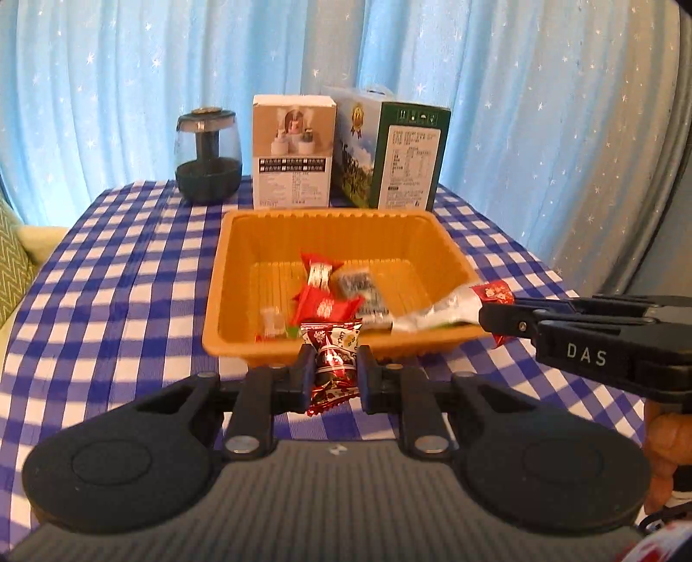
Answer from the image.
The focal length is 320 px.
viewer distance to the checked cloth at 108,268 (cm): 36.8
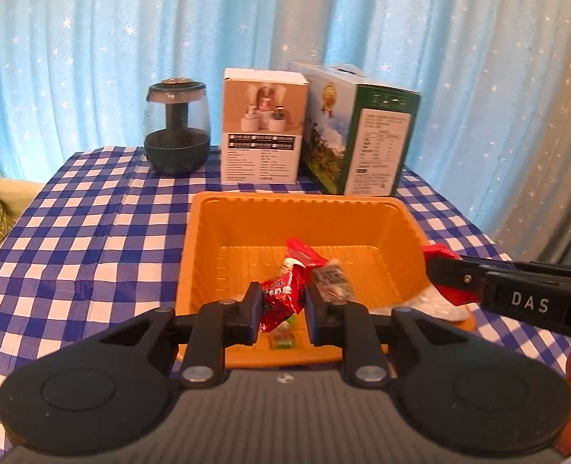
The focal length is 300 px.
viewer distance to the green carton at 362,137 (cm): 41.2
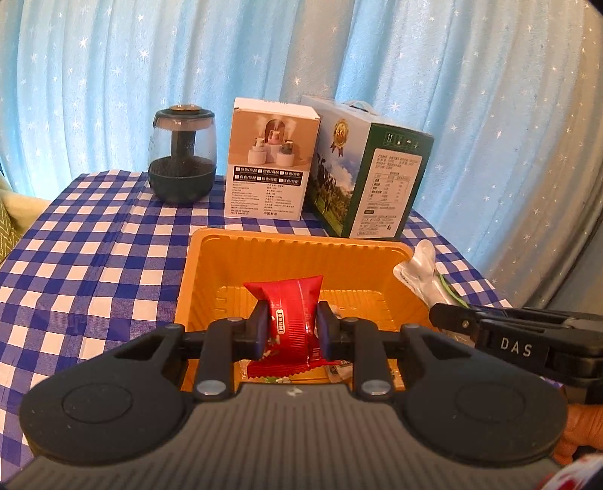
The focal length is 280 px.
viewer distance to the red packet at 290,302 (cm): 14.0
